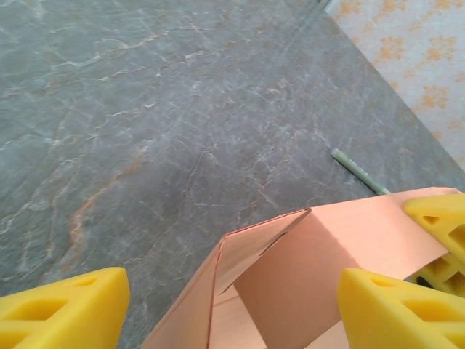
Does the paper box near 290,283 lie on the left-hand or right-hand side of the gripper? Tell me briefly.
The lateral correction needed for the paper box near 290,283 is to the right.
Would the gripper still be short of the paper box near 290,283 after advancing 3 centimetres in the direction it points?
No.
